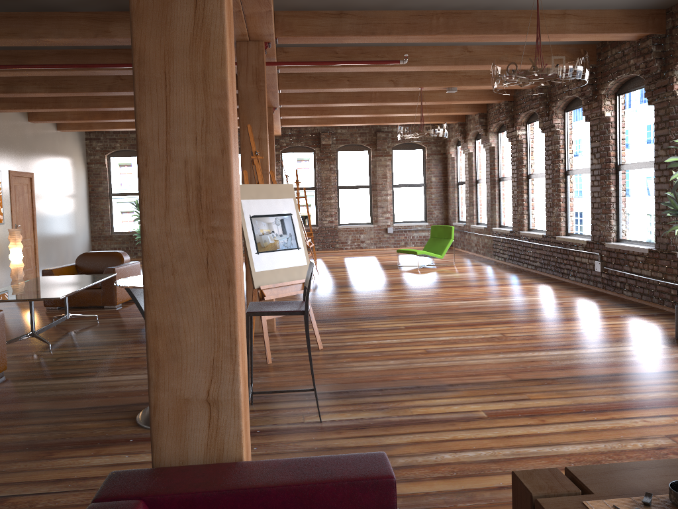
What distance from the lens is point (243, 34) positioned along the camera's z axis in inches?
231

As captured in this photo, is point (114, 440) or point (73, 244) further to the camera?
point (73, 244)

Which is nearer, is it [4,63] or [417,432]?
[417,432]

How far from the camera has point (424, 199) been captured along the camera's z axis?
15925 millimetres

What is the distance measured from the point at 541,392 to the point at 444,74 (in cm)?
630

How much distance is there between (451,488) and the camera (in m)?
2.81

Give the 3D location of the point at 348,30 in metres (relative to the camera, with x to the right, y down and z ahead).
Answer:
(0.10, -2.09, 6.22)

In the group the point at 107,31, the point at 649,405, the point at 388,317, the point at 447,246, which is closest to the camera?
the point at 649,405

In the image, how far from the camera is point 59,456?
10.9ft

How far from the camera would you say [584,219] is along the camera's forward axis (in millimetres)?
8890

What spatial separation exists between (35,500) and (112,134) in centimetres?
1335

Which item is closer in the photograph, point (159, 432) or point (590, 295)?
point (159, 432)

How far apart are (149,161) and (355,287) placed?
7.53 meters

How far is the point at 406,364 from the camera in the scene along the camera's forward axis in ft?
16.2

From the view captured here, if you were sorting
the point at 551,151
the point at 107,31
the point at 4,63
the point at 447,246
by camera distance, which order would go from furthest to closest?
the point at 447,246 → the point at 551,151 → the point at 4,63 → the point at 107,31

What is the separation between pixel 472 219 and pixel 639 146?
650 centimetres

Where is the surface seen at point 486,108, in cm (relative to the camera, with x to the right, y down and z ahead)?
(311, -251, 1237)

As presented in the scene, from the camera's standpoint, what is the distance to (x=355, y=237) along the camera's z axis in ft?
51.3

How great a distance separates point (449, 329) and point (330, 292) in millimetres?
2969

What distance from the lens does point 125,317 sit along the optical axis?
24.2 feet

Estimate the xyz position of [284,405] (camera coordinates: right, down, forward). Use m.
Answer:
(-0.37, 1.22, 4.02)

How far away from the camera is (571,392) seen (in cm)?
410

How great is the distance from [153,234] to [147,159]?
0.23m
